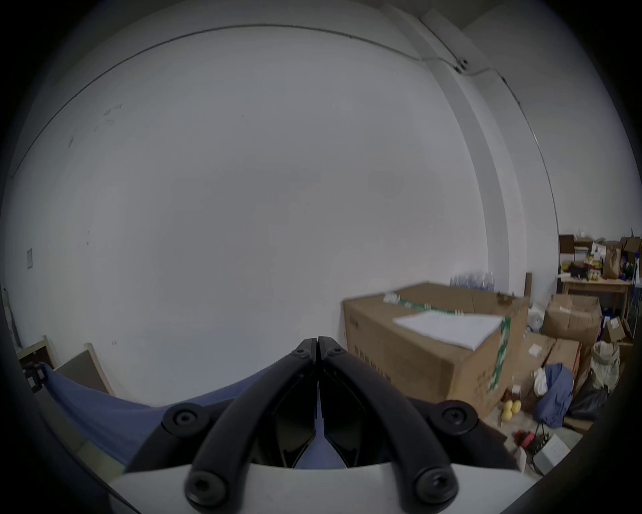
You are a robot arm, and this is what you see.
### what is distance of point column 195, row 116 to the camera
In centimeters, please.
63.1

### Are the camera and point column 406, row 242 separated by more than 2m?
no

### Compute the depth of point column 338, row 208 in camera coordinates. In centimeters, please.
86.4

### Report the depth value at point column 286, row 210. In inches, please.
31.3

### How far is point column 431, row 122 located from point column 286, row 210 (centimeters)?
116.5

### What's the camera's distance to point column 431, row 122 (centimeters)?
93.8

